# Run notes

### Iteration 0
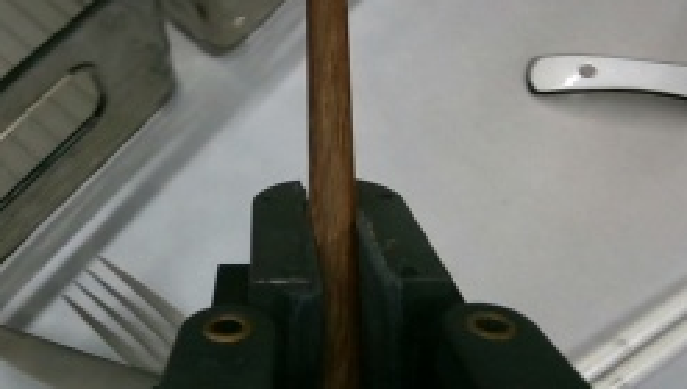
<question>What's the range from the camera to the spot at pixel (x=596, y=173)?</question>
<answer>24.2 cm</answer>

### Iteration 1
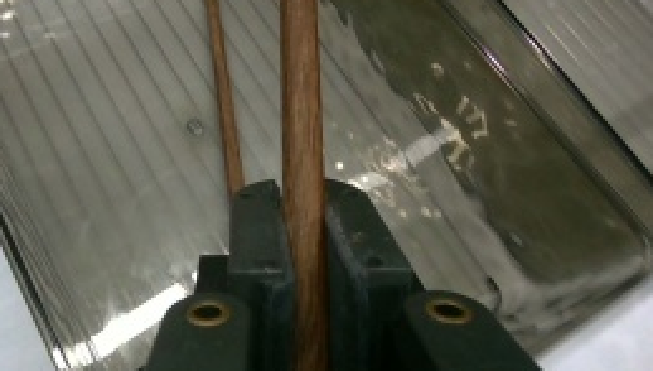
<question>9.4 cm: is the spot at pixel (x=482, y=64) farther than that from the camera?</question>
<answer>yes</answer>
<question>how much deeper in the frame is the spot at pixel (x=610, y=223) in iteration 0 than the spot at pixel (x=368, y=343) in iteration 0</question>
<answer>15.1 cm</answer>

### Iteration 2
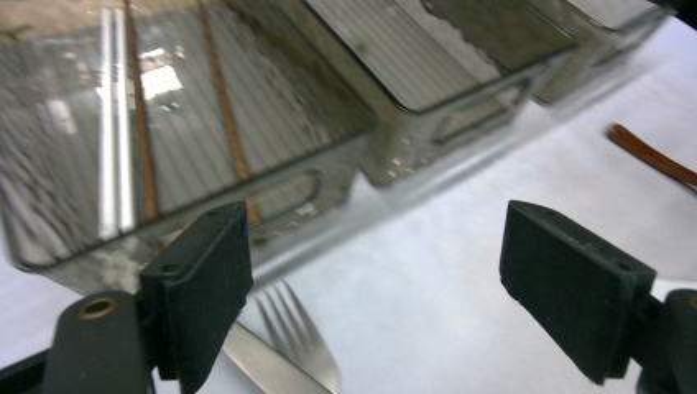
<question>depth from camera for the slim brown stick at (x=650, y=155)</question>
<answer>29.4 cm</answer>
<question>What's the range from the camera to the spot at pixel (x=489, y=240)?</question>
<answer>23.9 cm</answer>
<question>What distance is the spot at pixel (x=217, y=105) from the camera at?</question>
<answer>26.1 cm</answer>

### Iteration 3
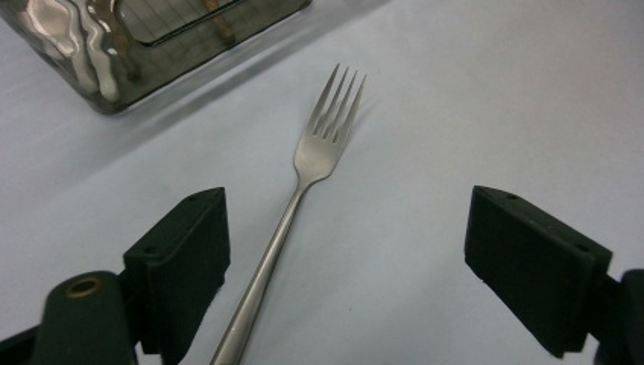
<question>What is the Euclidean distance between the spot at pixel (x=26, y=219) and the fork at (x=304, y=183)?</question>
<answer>13.3 cm</answer>
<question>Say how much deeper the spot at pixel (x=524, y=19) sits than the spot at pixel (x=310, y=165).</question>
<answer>5.8 cm</answer>
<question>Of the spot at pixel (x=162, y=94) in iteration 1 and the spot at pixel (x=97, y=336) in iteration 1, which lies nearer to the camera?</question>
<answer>the spot at pixel (x=97, y=336) in iteration 1</answer>
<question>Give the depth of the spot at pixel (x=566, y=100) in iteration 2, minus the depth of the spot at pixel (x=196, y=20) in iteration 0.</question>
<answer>10.2 cm</answer>
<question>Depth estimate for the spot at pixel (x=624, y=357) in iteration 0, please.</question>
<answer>22.0 cm</answer>
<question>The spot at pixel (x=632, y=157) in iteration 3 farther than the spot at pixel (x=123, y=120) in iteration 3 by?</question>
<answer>3.3 cm</answer>
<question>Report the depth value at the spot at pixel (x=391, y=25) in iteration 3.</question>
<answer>22.0 cm</answer>
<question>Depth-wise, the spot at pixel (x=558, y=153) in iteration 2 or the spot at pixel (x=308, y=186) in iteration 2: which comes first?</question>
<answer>the spot at pixel (x=308, y=186) in iteration 2</answer>
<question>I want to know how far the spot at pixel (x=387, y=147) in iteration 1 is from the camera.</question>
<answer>24.5 cm</answer>
